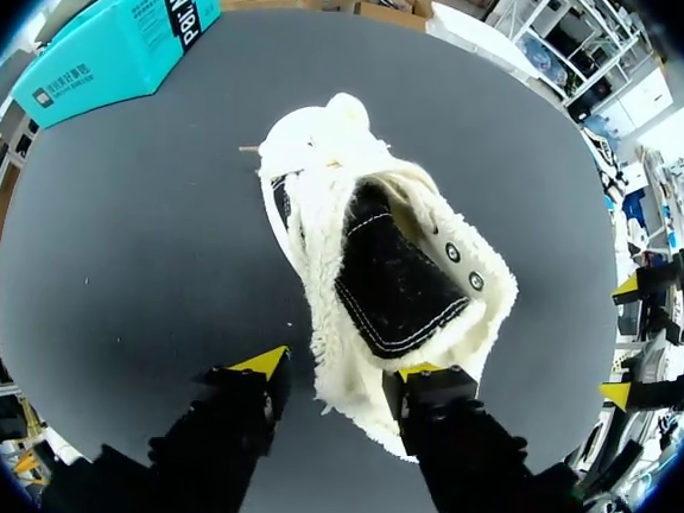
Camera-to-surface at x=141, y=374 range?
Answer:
0.140 m
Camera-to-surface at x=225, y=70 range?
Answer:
0.209 m
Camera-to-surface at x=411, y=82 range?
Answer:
0.240 m
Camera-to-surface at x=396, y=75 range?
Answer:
0.239 m
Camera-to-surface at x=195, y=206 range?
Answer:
0.175 m
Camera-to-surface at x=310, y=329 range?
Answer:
0.171 m
